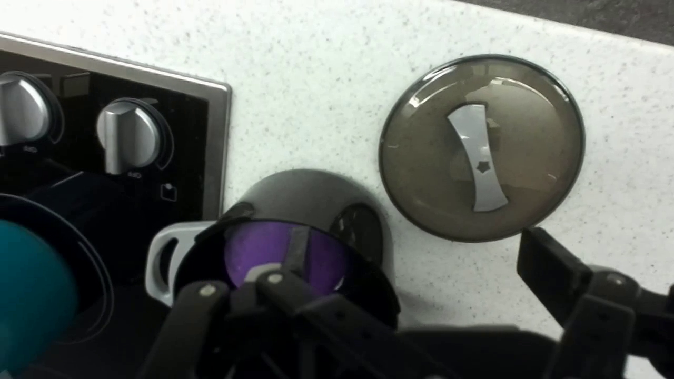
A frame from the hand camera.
3D distance between the counter seen at (295, 106) and the round smoky lid seen at (516, 142): 13 centimeters
the point at (368, 365) depth (from camera): 8 centimeters
sensor-to-counter seen at (295, 106) distance: 23 centimeters
measured depth of the round smoky lid seen at (516, 142): 21 centimeters
dist the point at (536, 98) to the pot seen at (310, 195): 13 centimeters
the point at (18, 249) depth from viewpoint: 27 centimeters
greater camera distance (the point at (536, 98), the point at (473, 228)): the point at (473, 228)
the pot seen at (310, 195) or the point at (182, 118) in front: the pot seen at (310, 195)
